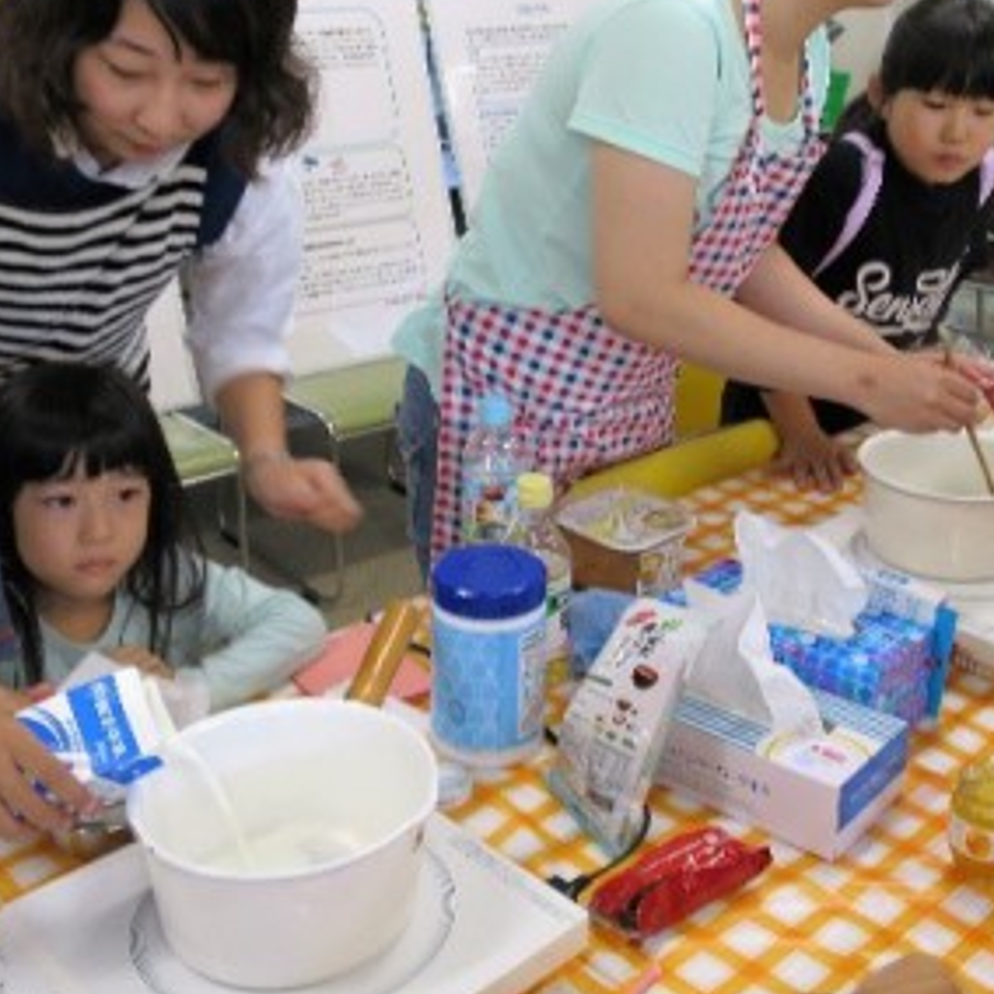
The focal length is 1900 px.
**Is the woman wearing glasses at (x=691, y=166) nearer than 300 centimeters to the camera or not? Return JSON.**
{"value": true}

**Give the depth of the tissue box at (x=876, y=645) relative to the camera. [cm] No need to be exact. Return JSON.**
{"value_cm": 148}

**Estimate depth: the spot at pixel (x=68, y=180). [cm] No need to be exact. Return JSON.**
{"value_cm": 166}

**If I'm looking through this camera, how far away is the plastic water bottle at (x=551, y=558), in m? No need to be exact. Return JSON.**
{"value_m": 1.58}

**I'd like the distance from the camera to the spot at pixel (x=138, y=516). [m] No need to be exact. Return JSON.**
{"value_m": 1.75}

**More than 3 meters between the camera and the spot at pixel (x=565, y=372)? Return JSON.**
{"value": false}

